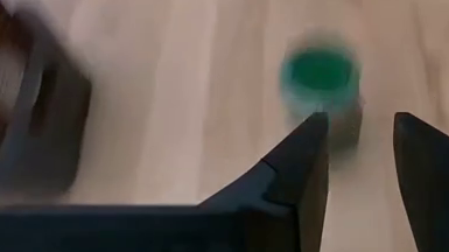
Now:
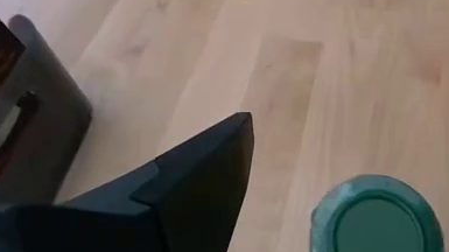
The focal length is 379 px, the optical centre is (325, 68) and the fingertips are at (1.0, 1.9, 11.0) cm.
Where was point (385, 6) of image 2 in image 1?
out of view
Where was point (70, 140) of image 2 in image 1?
[80, 104]
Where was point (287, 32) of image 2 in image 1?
out of view
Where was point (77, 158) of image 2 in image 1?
[89, 118]
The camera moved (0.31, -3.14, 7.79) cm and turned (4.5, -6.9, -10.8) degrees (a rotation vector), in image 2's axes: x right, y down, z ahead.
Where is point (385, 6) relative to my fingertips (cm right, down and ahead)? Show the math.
In image 1: out of view, so can't triangulate
Depth by eye ≈ 32.6 cm
Right of the camera = (x - centre x) · depth / focal length = (385 - 325) · 32.6 / 379 = 5.2 cm
Down from the camera = (y - centre y) · depth / focal length = (6 - 68) · 32.6 / 379 = -5.3 cm
Offset = (right, down, depth) - fingertips = (5.2, -5.3, 32.6) - (1.0, 1.9, 11.0) = (4.2, -7.2, 21.6) cm
If I closed now, would that point be between the fingertips? no
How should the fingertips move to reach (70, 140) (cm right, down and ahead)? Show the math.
In image 1: (80, 104)
Lens distortion: small
Without the rotation = (80, 104) rotated by (-4.5, 6.9, 10.8) degrees = (134, 91)
Parallax in x = 134 - 70 = 64 px
Pixels from centre = 134 - 325 = -191 px
Depth = (focal length · move right - pixels from centre · move ahead) / parallax = (379 · 0.31 - (-191) · 7.79) / 64 = (117.49 - (-1487.89)) / 64 = 1605.38 / 64 = 25.1 cm
Right of the camera = (x - centre x) · depth / focal length = (70 - 325) · 25.1 / 379 = -16.9 cm
Down from the camera = (y - centre y) · depth / focal length = (140 - 68) · 25.1 / 379 = 4.8 cm
Offset = (right, down, depth) - fingertips = (-16.9, 4.8, 25.1) - (1.0, 1.9, 11.0) = (-17.9, 2.9, 14.1) cm
If I closed now, would that point be between the fingertips? no
